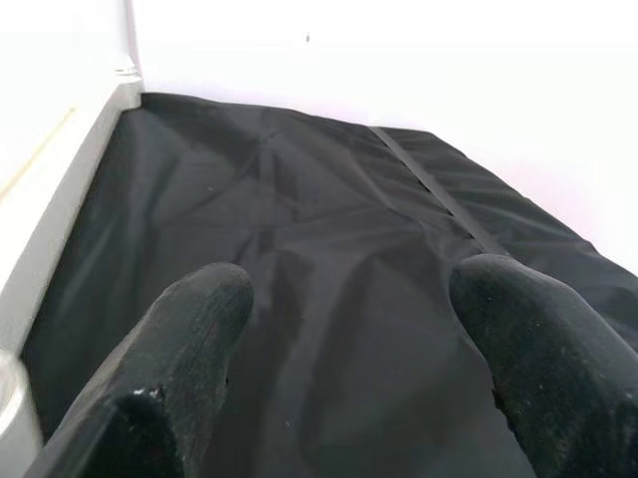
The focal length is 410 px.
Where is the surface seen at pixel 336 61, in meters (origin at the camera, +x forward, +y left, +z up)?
(0.547, -0.024, 0.234)

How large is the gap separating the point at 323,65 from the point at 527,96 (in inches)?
12.36

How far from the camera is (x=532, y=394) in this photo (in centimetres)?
7.1

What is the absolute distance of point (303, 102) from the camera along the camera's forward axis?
56.7 cm

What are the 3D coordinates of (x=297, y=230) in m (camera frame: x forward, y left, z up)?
(0.276, 0.015, 0.002)

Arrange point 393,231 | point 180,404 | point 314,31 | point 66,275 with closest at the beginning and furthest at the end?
1. point 180,404
2. point 66,275
3. point 393,231
4. point 314,31

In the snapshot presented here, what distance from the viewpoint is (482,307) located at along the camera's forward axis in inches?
3.48

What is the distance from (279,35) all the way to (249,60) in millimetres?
50

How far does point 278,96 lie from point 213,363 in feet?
1.75

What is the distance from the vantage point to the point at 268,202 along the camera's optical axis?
307mm

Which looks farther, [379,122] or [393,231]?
[379,122]

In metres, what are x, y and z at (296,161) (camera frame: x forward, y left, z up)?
(0.391, 0.022, 0.069)

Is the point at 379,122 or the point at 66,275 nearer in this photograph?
the point at 66,275

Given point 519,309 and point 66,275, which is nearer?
point 519,309

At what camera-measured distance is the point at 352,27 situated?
529 millimetres

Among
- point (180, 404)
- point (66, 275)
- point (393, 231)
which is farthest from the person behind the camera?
point (393, 231)

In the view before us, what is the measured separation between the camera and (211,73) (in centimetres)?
53.0

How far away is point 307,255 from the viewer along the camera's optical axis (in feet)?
0.82

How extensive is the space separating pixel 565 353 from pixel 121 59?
0.55m

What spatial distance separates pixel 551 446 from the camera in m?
0.07

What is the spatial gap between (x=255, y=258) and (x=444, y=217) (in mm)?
182

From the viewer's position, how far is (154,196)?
0.28 metres

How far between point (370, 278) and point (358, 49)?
16.22 inches
